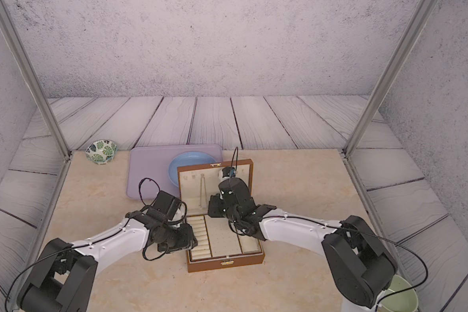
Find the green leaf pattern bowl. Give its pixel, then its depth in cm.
(103, 151), 121.9 cm
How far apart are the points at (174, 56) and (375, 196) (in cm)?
88.0
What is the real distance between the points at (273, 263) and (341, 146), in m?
0.64
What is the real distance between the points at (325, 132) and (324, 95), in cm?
18.0
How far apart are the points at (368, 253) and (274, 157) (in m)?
0.73
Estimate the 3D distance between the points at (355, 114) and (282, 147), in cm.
29.2
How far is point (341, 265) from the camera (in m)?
0.49
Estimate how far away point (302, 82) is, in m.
1.04
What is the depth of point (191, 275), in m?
0.90
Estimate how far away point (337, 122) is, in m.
1.17
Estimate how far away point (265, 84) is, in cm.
104.3
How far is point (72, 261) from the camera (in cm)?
49.6
